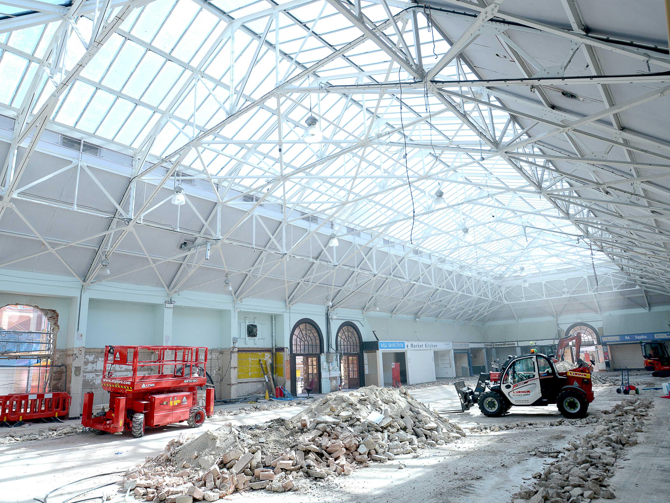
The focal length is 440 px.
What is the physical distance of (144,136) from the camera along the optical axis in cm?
1678

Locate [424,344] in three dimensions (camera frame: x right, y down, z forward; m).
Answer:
(7.75, 8.10, 38.16)

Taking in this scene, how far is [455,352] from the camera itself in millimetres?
43788

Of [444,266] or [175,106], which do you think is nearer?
[175,106]

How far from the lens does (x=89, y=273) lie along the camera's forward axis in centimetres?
1931

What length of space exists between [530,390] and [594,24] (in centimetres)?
1277

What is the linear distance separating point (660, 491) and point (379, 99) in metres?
10.5

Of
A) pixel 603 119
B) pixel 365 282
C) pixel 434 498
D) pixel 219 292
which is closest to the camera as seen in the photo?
pixel 434 498

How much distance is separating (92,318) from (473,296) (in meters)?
32.7

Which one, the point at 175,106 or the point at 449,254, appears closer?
the point at 175,106

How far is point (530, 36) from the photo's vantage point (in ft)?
25.5

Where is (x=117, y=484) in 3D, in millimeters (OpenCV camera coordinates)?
(-4183, 4483, 8219)

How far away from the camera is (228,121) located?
1295 centimetres

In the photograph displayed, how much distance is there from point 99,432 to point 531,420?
14817 millimetres

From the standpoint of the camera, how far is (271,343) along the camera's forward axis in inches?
1103

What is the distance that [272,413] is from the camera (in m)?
18.6

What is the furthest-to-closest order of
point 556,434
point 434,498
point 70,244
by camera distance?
1. point 70,244
2. point 556,434
3. point 434,498

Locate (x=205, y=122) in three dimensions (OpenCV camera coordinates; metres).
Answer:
(-4.92, -4.87, 16.43)

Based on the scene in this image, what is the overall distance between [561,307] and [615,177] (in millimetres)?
34892

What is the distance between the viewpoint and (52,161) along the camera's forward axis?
51.7ft

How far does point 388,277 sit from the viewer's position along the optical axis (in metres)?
31.7

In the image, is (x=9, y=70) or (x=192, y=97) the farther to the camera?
(x=192, y=97)

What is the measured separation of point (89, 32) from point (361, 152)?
37.9 ft
